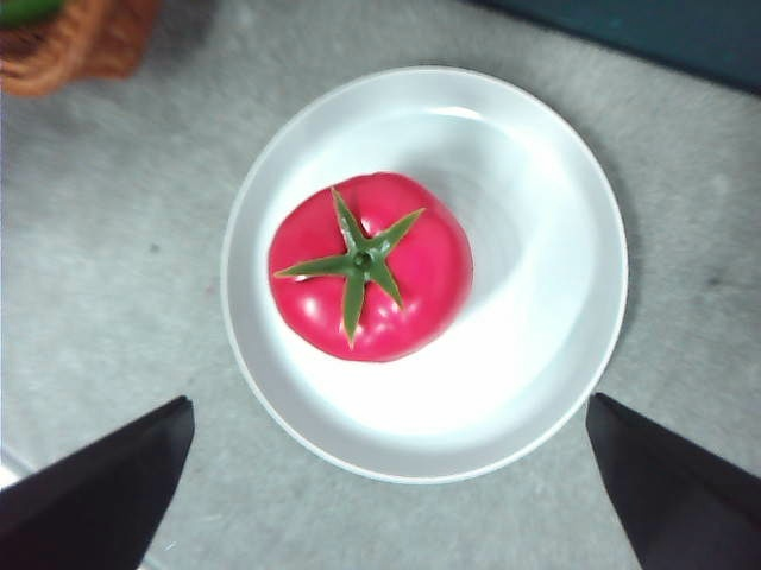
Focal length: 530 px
[request] To drag the woven wicker basket at (96,38) away from the centre of the photo, which way should it be pulled, right or left?
[reply] left
[request] Swinging the camera left or right would put the woven wicker basket at (96,38) farther from the centre of view. Which is it?
[reply] right
